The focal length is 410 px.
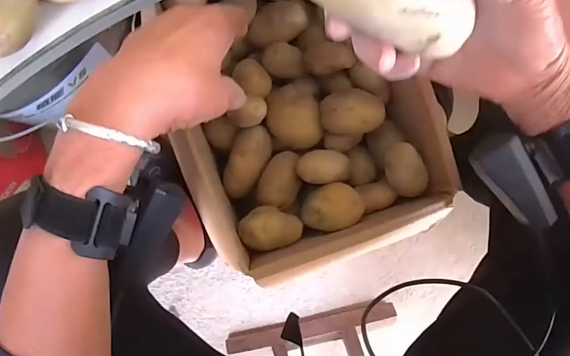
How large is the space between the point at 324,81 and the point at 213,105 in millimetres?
357

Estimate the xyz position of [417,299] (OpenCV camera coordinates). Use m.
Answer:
(0.245, 0.222, 0.700)

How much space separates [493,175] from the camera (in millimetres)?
232

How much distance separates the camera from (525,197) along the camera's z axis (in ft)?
0.74

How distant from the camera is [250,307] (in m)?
0.69

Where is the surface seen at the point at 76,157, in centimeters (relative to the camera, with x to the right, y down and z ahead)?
(-10.4, -1.5, 18.5)

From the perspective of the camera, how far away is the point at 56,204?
18.0 centimetres

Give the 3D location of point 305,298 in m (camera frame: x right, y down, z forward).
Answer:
(0.033, 0.208, 0.686)

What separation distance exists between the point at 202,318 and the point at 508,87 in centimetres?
61.0

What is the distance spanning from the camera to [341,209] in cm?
50.7

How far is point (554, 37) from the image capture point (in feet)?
0.58

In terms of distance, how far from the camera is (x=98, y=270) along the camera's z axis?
214 mm

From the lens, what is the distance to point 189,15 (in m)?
0.23

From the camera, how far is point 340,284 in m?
0.68
